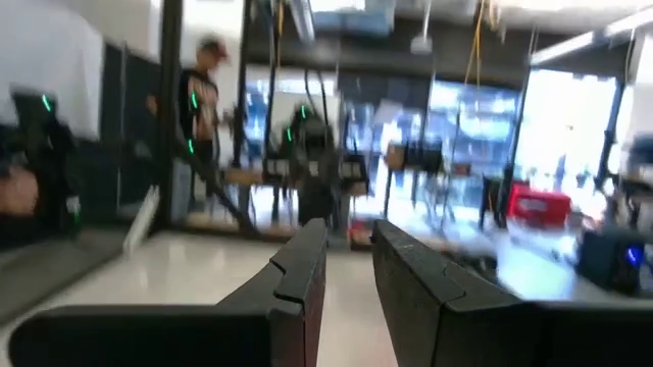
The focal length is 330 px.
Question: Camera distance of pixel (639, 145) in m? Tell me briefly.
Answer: Roughly 3.55 meters.

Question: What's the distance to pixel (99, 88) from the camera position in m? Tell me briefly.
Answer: Roughly 2.92 meters.

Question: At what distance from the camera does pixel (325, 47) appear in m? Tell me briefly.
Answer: It's 4.23 meters away.

